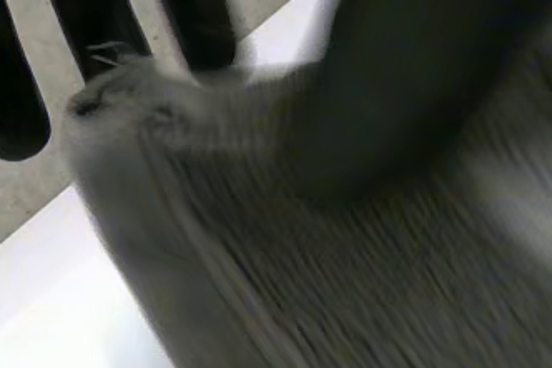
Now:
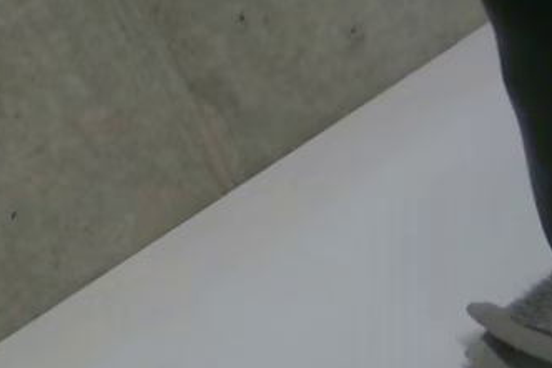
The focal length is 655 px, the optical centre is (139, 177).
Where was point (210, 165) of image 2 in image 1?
out of view
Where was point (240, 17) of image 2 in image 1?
out of view
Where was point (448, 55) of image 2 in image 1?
out of view
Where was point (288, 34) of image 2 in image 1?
out of view
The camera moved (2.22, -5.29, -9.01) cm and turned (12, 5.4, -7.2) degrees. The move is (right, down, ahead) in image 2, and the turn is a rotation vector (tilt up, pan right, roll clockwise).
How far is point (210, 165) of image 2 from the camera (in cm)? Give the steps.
Same point in image 1: out of view, so can't triangulate
Depth by eye ~ 69.1 cm
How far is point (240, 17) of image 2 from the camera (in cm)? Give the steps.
Same point in image 1: out of view, so can't triangulate
Depth by eye ~ 68.9 cm
